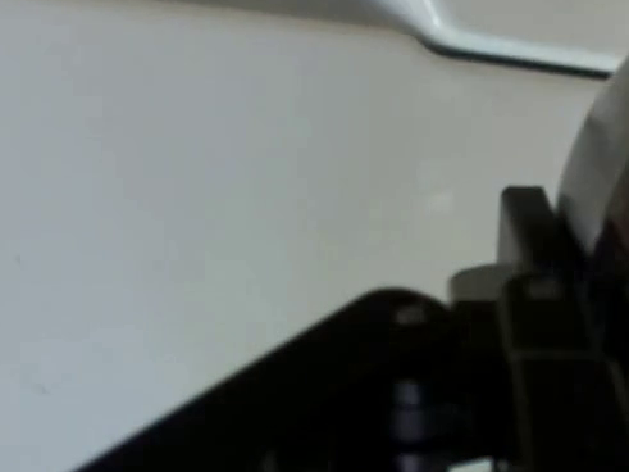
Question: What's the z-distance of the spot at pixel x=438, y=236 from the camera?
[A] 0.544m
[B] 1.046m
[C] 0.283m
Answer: C

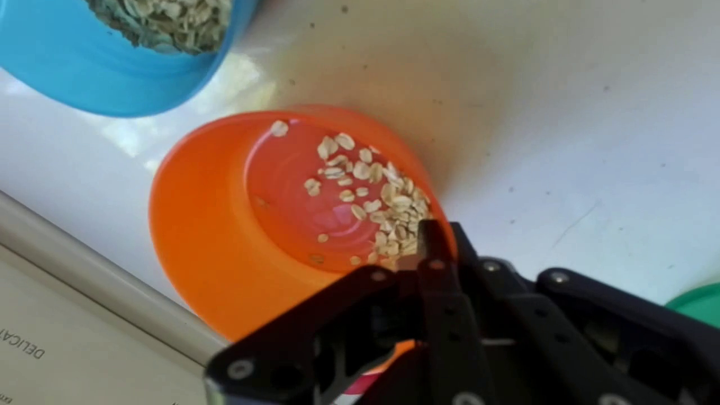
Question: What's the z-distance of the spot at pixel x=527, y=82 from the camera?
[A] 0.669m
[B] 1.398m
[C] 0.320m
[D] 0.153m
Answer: D

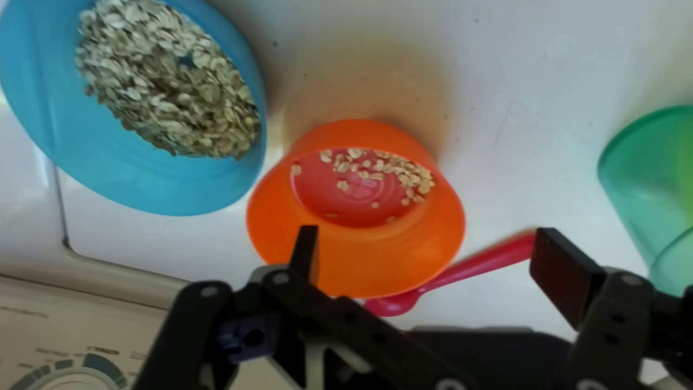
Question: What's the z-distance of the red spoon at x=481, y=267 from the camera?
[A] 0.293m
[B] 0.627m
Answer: A

